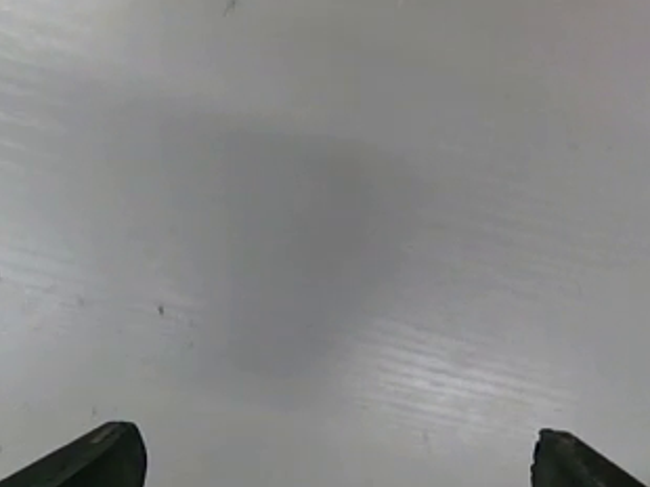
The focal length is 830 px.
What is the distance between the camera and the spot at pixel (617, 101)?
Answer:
Depth: 10.9in.
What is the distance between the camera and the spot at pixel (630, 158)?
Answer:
Depth: 11.2in.
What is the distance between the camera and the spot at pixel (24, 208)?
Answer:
Depth: 10.1in.
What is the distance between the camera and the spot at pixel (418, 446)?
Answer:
Depth: 12.2in.
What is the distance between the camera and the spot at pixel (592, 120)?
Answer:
Depth: 10.9in.
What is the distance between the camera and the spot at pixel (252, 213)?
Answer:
Depth: 10.6in.
